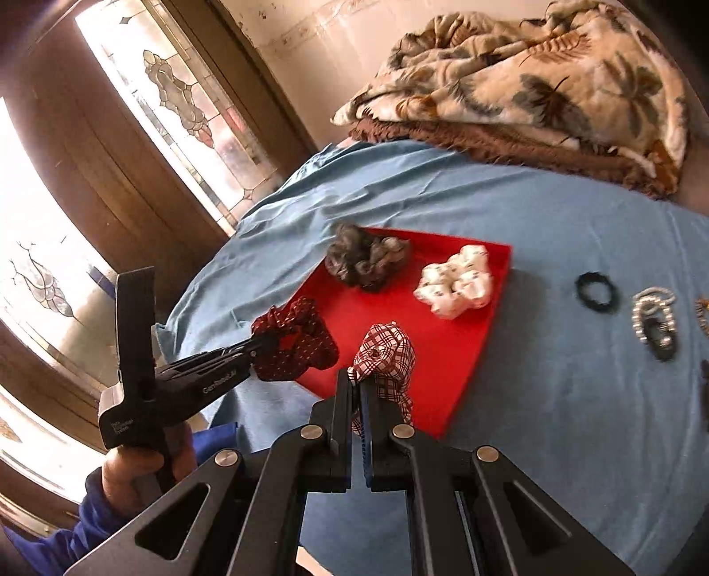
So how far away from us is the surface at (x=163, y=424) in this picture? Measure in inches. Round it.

5 inches

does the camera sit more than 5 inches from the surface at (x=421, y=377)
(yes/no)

yes

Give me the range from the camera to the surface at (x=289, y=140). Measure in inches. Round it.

41 inches

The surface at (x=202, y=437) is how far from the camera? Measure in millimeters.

281 millimeters

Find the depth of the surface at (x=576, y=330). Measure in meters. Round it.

0.20 meters

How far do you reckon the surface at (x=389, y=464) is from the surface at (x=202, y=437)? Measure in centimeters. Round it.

32 centimeters

